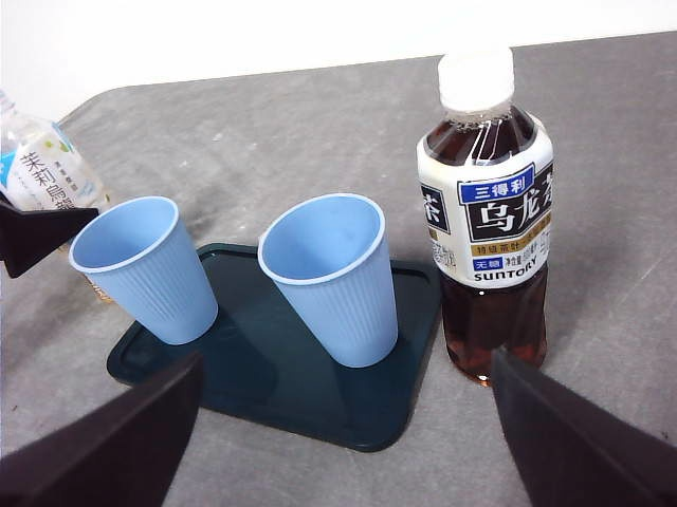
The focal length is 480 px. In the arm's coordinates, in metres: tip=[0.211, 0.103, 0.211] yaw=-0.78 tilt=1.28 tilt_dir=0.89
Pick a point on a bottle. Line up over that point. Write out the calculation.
Bottle: pixel (485, 161)
Spot straight below the gripper: below the image
Gap right in the image: about 0.055 m
Gap up in the image: about 0.106 m
Image right, in the arm's axes = (cos(yaw), sin(yaw)) = (cos(-0.78), sin(-0.78)) = (0.711, -0.703)
Image up, in the arm's axes = (-sin(yaw), cos(yaw)) = (0.703, 0.711)
Move = gap right * image right + gap up * image up = 0.055 * (0.711, -0.703) + 0.106 * (0.703, 0.711) = (0.114, 0.037) m
Goal = tip + move = (0.211, 0.103) + (0.114, 0.037) = (0.325, 0.140) m
Length of the move = sqrt(0.114^2 + 0.037^2) = 0.120 m
Lined up before moving (within 0.02 m)? 0.120 >= 0.02, so no
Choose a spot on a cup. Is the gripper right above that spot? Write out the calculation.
Cup: pixel (125, 247)
Spot straight below the gripper: below the image
Gap right in the image: about -0.210 m
Gap up in the image: about 0.218 m
Image right, in the arm's axes = (cos(yaw), sin(yaw)) = (cos(-0.78), sin(-0.78)) = (0.711, -0.703)
Image up, in the arm's axes = (-sin(yaw), cos(yaw)) = (0.703, 0.711)
Move = gap right * image right + gap up * image up = -0.210 * (0.711, -0.703) + 0.218 * (0.703, 0.711) = (0.004, 0.303) m
Goal = tip + move = (0.211, 0.103) + (0.004, 0.303) = (0.215, 0.406) m
Length of the move = sqrt(0.004^2 + 0.303^2) = 0.303 m
Lined up (within 0.02 m)? 0.303 >= 0.02, so no
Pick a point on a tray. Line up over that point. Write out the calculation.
Tray: pixel (271, 375)
Spot straight below the gripper: below the image
Gap right in the image: about -0.116 m
Gap up in the image: about 0.143 m
Image right, in the arm's axes = (cos(yaw), sin(yaw)) = (cos(-0.78), sin(-0.78)) = (0.711, -0.703)
Image up, in the arm's axes = (-sin(yaw), cos(yaw)) = (0.703, 0.711)
Move = gap right * image right + gap up * image up = -0.116 * (0.711, -0.703) + 0.143 * (0.703, 0.711) = (0.018, 0.183) m
Goal = tip + move = (0.211, 0.103) + (0.018, 0.183) = (0.229, 0.286) m
Length of the move = sqrt(0.018^2 + 0.183^2) = 0.184 m
Lined up before moving (within 0.02 m)? 0.184 >= 0.02, so no
